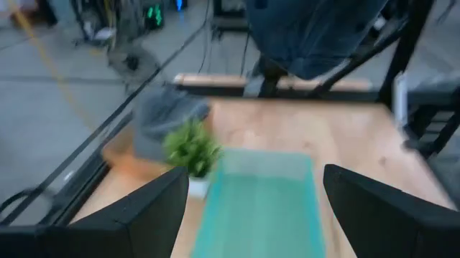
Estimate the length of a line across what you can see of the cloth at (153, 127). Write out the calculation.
Real size ≈ 17.8 cm
Endpoints: (134, 149), (185, 93)
Size in the image = √((185 - 134)² + (149 - 93)²) = 76 px
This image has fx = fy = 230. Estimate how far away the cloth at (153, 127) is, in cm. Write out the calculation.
Depth = focal length · real size / size in the image = 230 · 17.8 / 76 = 53.9 cm
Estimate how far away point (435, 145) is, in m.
0.78
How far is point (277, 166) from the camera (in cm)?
49.8
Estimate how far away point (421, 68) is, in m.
3.04
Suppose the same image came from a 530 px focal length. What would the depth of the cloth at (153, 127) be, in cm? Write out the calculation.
Depth = focal length · real size / size in the image = 530 · 17.8 / 76 = 124.1 cm
